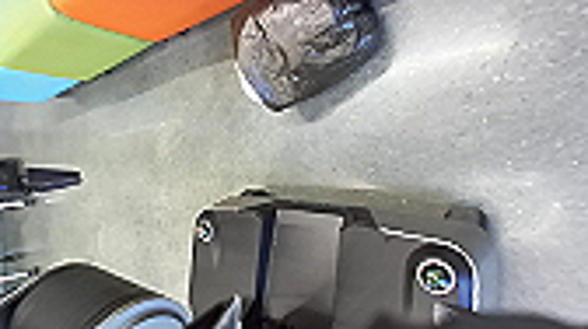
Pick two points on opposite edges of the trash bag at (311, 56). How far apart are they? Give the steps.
Real span ~ 32.0 cm
Opposite edges: (239, 56), (369, 56)
Span in pixels = 369 - 239 = 130 px
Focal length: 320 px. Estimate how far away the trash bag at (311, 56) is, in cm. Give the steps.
Depth = focal length * real span / span in pixels = 320 * 32.0 / 130 = 78.8 cm
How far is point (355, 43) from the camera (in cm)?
72.5
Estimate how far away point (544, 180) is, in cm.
63.5
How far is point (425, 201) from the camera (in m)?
0.76
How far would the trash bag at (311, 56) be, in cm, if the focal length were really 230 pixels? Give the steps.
Depth = focal length * real span / span in pixels = 230 * 32.0 / 130 = 56.6 cm
